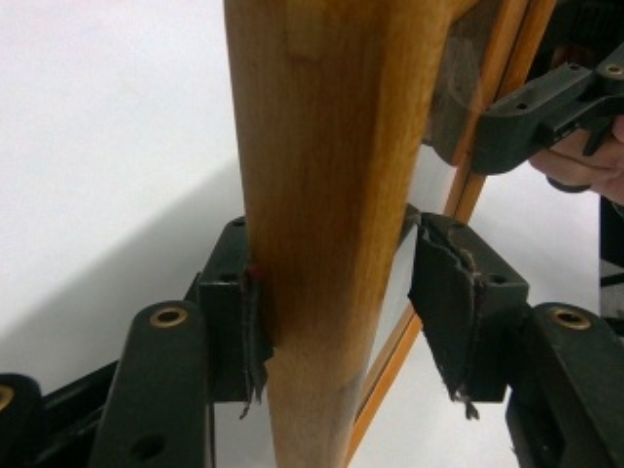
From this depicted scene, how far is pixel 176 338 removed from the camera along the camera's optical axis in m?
0.066

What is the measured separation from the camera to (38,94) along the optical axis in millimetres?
264

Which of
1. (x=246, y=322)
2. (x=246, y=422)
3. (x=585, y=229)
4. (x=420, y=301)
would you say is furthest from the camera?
(x=585, y=229)

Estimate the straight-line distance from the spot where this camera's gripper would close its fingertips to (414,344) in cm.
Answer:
14.9

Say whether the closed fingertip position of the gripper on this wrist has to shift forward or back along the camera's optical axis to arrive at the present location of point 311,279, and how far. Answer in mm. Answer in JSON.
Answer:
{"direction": "back", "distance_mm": 41}

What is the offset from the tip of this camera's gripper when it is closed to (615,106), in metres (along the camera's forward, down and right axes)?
(0.035, -0.046, 0.096)

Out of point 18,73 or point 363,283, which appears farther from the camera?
point 18,73

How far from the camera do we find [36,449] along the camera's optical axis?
0.055 metres

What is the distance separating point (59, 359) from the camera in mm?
173

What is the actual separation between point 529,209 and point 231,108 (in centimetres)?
26.6

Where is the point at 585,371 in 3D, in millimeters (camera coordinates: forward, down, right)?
(59, 19, 38)

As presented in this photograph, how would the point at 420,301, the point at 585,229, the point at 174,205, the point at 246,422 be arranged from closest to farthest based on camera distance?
the point at 420,301 → the point at 246,422 → the point at 174,205 → the point at 585,229

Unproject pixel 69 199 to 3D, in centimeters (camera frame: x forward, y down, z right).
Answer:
(22.3, -1.8, -13.0)

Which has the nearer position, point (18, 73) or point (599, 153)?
point (599, 153)

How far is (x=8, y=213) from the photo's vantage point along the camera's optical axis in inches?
8.14

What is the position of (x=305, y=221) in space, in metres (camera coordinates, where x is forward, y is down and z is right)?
(0.065, -0.002, -0.001)

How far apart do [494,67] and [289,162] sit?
8.1 centimetres

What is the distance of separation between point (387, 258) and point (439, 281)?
2.5cm

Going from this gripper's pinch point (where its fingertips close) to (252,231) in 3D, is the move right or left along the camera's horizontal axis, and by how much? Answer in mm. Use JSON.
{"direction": "left", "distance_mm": 18}

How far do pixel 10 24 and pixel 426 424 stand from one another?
0.377 meters

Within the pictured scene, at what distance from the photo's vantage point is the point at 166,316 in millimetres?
72

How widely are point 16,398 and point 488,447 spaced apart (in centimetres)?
22.0

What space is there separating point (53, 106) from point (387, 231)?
0.276 m

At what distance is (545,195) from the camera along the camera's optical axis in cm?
39.4

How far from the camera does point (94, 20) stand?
33.5 centimetres

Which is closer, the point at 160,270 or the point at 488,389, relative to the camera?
the point at 488,389

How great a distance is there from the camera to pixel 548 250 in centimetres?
34.0
